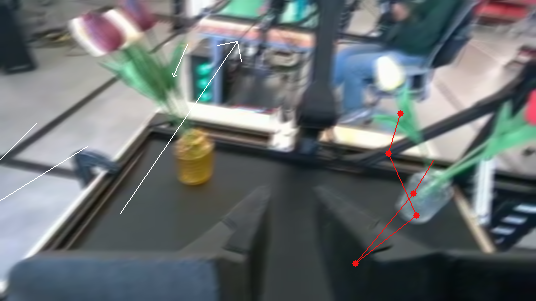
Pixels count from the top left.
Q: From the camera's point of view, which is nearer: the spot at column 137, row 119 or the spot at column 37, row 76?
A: The spot at column 137, row 119.
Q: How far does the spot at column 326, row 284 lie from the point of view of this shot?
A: 16.2 in.
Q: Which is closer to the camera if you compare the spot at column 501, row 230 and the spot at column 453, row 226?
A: The spot at column 453, row 226.
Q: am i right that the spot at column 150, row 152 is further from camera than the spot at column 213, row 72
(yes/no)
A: No.
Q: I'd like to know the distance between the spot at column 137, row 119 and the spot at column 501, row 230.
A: 88.8 in.
